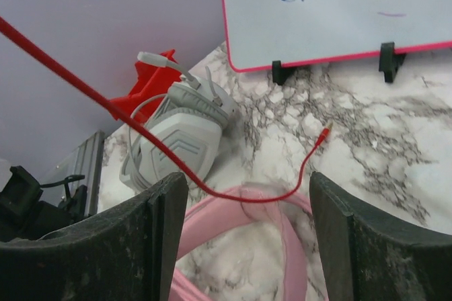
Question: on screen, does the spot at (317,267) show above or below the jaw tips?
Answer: Below.

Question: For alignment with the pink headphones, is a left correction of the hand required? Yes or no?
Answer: Yes.

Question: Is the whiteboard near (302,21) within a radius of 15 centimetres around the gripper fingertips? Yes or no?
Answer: No.

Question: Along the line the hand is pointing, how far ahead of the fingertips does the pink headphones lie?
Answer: 4.8 centimetres.

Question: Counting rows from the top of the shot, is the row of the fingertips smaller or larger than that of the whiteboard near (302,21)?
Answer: Larger.

